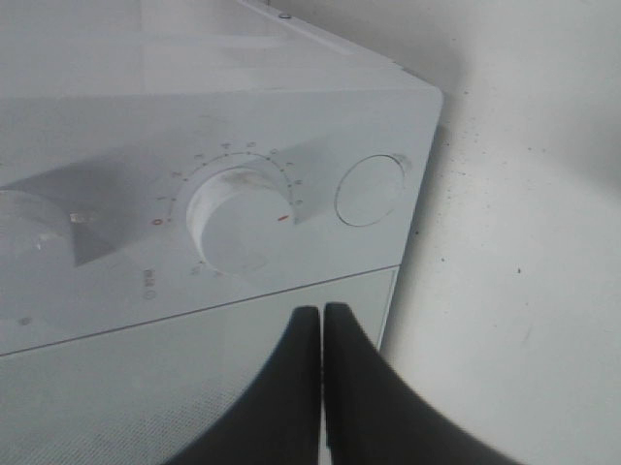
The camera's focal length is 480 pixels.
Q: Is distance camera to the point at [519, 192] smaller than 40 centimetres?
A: yep
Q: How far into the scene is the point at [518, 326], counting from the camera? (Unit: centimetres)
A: roughly 19.0 centimetres
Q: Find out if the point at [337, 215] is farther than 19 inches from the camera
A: nope
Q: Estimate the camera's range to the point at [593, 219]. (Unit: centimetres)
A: roughly 16.1 centimetres
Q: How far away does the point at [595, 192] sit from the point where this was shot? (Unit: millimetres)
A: roughly 160 millimetres
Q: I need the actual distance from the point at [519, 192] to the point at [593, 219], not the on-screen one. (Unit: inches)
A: roughly 1.2 inches
